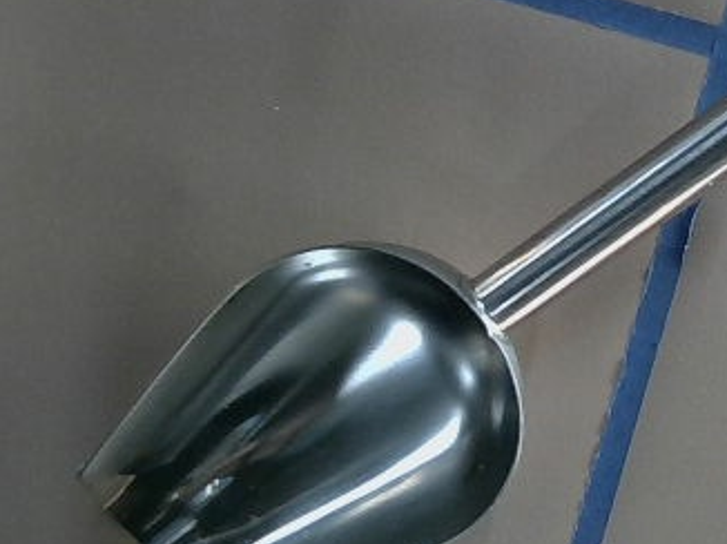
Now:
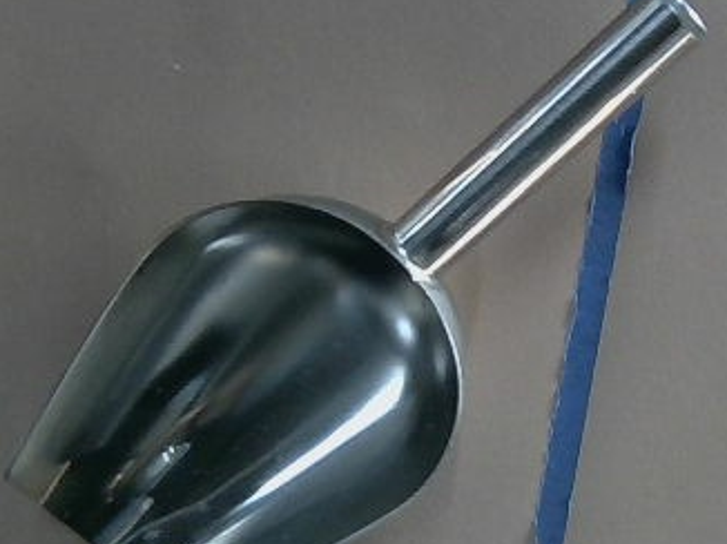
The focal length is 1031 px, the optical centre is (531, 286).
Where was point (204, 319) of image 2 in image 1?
[283, 350]
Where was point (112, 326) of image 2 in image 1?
[197, 347]
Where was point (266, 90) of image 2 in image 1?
[357, 138]
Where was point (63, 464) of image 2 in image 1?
[131, 475]
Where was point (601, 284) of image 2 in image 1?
[649, 348]
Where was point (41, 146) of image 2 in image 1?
[140, 168]
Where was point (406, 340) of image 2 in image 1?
[468, 387]
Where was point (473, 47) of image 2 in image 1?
[554, 119]
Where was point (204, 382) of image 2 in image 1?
[273, 408]
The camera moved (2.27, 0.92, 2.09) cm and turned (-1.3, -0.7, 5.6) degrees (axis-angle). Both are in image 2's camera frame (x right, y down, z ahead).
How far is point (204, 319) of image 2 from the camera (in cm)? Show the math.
Same point in image 1: (283, 350)
Lens distortion: small
Without the rotation = (283, 350) rotated by (1.3, 0.7, -5.6) degrees = (303, 350)
Disparity in x = 303 − 204 = 99 px
Pixels from centre = 303 − 531 = -228 px
Depth = (focal length × move right − pixels from centre × move ahead) ÷ disparity = (1031 × 2.27 − (-228) × 2.09) ÷ 99 = (2340.37 − (-476.52)) ÷ 99 = 2816.89 ÷ 99 = 28.5 cm
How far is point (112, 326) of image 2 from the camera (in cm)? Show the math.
Same point in image 1: (197, 347)
Lens distortion: small
Without the rotation = (197, 347) rotated by (1.3, 0.7, -5.6) degrees = (218, 355)
Disparity in x = 218 − 112 = 106 px
Pixels from centre = 218 − 531 = -313 px
Depth = (focal length × move right − pixels from centre × move ahead) ÷ disparity = (1031 × 2.27 − (-313) × 2.09) ÷ 106 = (2340.37 − (-654.17)) ÷ 106 = 2994.54 ÷ 106 = 28.3 cm
